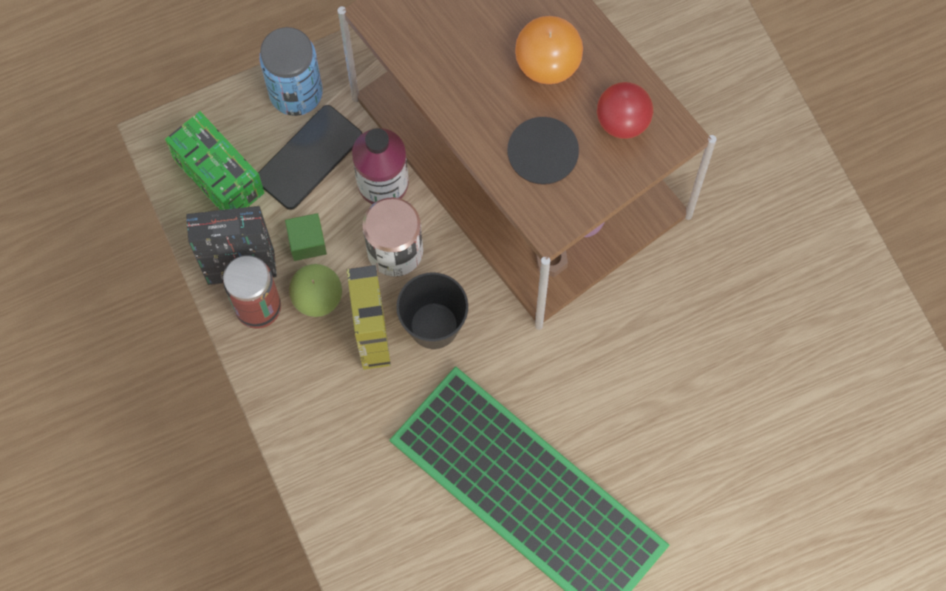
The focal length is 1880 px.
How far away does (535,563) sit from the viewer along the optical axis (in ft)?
7.762

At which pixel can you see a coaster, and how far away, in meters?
[543,150], 2.248 meters

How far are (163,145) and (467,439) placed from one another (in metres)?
0.581

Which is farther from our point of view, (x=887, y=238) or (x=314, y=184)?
(x=887, y=238)

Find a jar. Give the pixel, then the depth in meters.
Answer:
(252, 292), 2.347 meters

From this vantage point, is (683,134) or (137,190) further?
(137,190)

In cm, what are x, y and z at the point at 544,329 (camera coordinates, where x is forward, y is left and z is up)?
(247.1, -9.4, -4.4)

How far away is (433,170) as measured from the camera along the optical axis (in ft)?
8.261

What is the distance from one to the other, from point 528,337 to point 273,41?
1.669ft

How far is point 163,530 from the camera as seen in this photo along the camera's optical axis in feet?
10.182

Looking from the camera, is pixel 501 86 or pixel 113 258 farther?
pixel 113 258

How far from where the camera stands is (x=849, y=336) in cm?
246.6

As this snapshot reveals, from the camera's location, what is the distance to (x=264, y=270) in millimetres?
2356

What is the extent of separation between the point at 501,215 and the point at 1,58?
4.161 feet

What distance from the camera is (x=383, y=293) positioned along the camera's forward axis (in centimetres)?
248.6

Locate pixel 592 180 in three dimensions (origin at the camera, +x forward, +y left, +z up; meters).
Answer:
(2.240, -0.142, 0.137)

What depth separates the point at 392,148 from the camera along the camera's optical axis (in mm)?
2408

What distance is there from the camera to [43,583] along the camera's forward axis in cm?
307.8

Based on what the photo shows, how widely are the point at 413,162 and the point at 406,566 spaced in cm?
53.9
